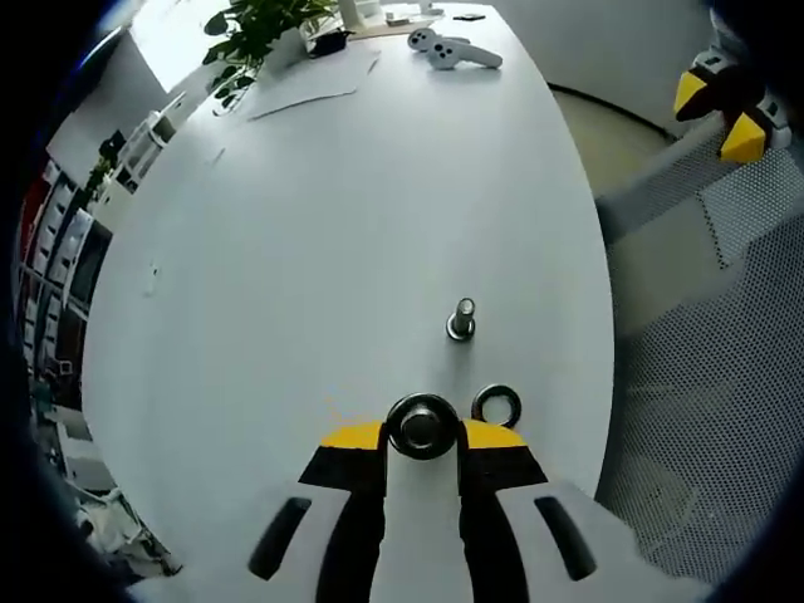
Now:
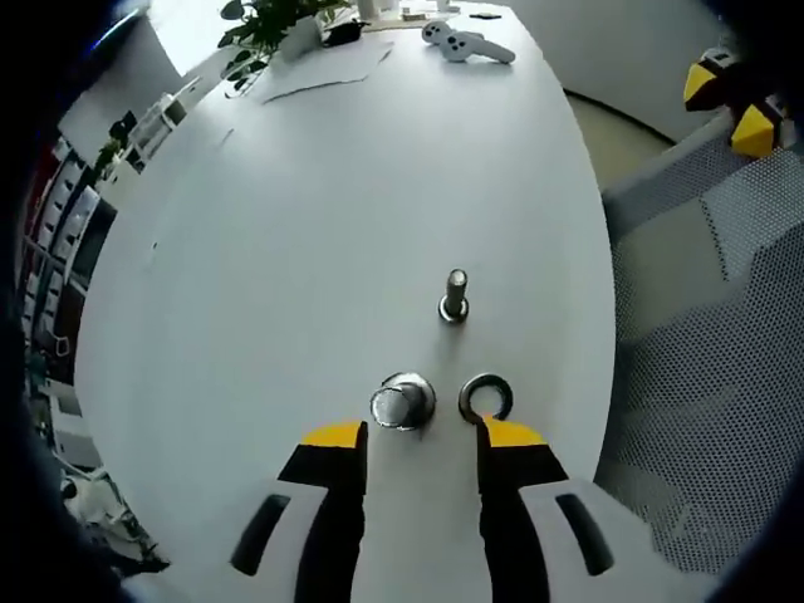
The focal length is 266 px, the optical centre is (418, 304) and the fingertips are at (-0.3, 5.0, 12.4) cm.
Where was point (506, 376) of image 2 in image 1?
[513, 387]
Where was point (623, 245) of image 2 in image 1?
[619, 246]
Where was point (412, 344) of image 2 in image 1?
[421, 360]
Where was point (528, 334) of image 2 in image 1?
[531, 345]
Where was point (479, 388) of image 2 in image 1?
[489, 399]
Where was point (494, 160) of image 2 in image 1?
[488, 171]
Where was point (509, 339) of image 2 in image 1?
[514, 351]
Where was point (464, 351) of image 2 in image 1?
[473, 365]
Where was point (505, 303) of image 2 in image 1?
[508, 317]
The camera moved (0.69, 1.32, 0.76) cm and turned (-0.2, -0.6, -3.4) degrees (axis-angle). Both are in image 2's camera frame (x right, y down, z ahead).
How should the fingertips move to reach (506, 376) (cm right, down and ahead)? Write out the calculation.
Match in image 1: (513, 387)
Lens distortion: too large to triangulate
Depth ≈ 16.9 cm
Right of the camera ≈ 5.9 cm
Down from the camera ≈ 4.9 cm
Offset = (right, down, depth) - fingertips = (5.9, 4.9, 16.9) - (-0.3, 5.0, 12.4) = (6.2, -0.1, 4.5) cm
If I closed now, would that point be between the fingertips? no
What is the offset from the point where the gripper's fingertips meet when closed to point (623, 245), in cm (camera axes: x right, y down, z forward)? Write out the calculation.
Match in image 1: (619, 246)
Lens distortion: too large to triangulate
Depth ≈ 20.3 cm
Right of the camera ≈ 20.5 cm
Down from the camera ≈ -5.9 cm
Offset = (right, down, depth) - fingertips = (20.5, -5.9, 20.3) - (-0.3, 5.0, 12.4) = (20.8, -10.9, 7.9) cm
If I closed now, would that point be between the fingertips? no
